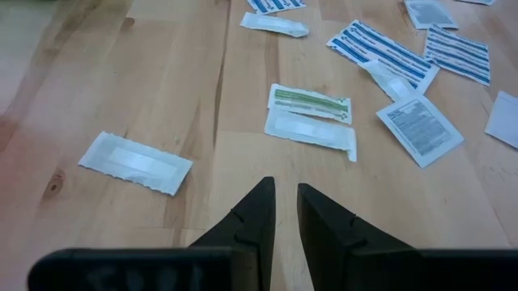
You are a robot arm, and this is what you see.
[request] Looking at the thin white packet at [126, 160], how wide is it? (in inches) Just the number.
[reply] 0.9
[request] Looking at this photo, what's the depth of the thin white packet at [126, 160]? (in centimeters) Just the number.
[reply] 15.2
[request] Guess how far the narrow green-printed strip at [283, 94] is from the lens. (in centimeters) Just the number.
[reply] 19.2
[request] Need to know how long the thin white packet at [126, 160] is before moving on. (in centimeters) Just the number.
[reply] 6.0
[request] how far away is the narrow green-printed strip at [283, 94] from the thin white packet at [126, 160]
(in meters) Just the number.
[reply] 0.113
